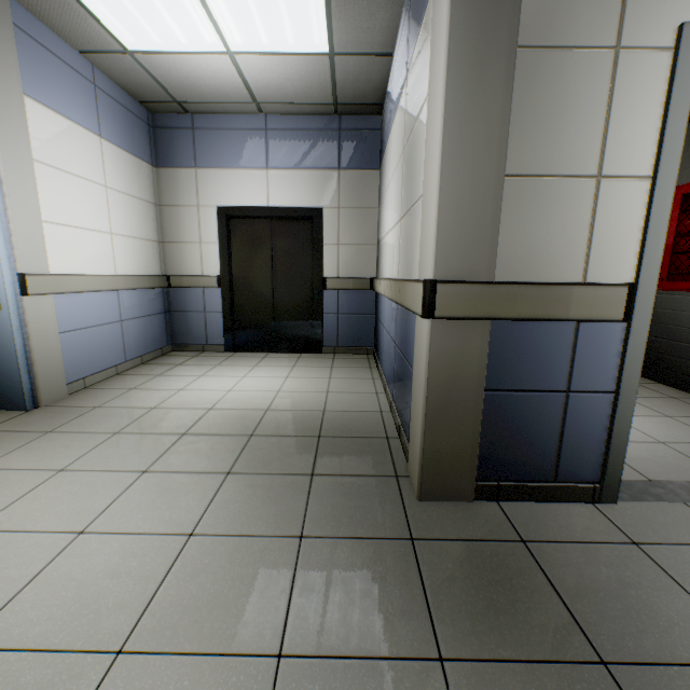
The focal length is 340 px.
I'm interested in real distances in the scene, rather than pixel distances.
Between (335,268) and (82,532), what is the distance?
4126 millimetres

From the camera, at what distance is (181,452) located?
2.29 meters

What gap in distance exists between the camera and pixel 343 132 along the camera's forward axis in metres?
4.69

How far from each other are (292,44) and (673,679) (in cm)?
465

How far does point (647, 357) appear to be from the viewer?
4.15 meters

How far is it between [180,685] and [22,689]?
0.44 meters

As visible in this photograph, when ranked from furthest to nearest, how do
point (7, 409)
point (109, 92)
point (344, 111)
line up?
1. point (344, 111)
2. point (109, 92)
3. point (7, 409)

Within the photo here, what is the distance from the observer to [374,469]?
2117mm

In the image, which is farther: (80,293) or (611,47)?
(80,293)

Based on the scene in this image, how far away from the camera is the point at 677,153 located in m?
1.48

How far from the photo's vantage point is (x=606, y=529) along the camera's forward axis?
1.63 meters

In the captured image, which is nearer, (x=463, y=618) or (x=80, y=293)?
(x=463, y=618)

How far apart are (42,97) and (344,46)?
2.73 meters

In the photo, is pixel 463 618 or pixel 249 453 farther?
pixel 249 453

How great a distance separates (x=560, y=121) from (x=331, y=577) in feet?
6.98

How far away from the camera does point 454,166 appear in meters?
1.51

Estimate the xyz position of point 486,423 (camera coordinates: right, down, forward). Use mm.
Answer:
(726, 400, 1768)

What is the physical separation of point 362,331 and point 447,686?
173 inches

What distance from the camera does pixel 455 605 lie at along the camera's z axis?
125 centimetres

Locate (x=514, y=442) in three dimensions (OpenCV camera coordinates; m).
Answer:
(0.88, 0.51, 1.79)

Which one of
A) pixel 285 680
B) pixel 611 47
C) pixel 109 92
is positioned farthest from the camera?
pixel 109 92

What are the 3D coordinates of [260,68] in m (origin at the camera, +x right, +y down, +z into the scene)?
(-0.89, -2.90, 3.62)

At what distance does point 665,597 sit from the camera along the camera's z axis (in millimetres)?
1287
